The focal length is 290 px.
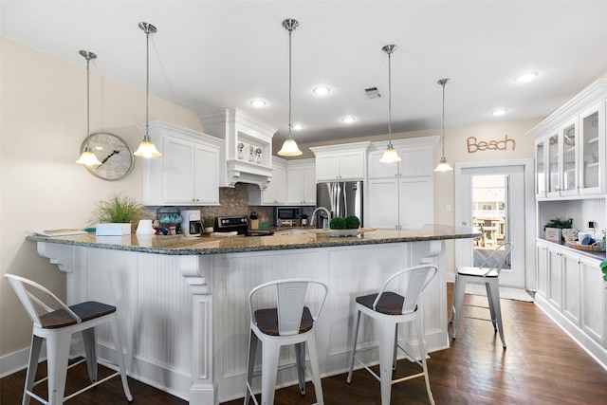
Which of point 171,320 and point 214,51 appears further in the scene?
point 214,51

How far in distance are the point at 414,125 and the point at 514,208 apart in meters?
1.99

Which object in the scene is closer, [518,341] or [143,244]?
[143,244]

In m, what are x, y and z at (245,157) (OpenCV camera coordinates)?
(-0.86, -0.66, 4.29)

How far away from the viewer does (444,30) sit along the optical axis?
221cm

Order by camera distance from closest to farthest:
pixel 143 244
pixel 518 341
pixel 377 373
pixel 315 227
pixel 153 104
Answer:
1. pixel 143 244
2. pixel 377 373
3. pixel 518 341
4. pixel 153 104
5. pixel 315 227

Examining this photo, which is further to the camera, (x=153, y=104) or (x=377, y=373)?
(x=153, y=104)

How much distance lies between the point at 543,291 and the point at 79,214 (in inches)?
209

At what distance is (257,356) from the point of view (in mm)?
2018

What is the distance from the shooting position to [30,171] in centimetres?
241

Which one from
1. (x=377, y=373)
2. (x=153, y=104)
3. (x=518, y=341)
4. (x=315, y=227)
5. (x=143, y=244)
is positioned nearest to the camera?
(x=143, y=244)

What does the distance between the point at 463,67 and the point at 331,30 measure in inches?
56.9

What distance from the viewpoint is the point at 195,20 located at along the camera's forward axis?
209 cm

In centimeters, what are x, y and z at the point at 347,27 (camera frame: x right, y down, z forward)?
(33, -130, 216)

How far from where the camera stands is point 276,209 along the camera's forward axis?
19.3 feet

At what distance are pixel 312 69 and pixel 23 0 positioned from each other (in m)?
2.12

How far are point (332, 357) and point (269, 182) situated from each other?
3328mm

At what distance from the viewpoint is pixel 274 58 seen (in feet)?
8.55

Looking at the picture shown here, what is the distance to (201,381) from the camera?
184 centimetres

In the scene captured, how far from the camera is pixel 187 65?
274 cm

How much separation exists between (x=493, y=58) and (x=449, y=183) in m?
2.52

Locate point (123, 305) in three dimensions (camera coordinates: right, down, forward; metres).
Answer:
(-1.39, 0.80, 2.25)

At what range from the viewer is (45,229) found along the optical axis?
2510 millimetres
